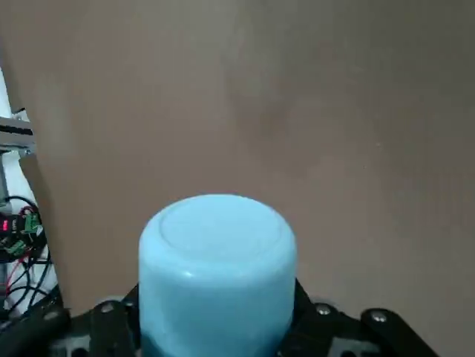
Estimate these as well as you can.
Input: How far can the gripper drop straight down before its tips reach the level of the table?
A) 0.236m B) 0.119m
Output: A) 0.236m
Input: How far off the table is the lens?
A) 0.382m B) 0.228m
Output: A) 0.382m
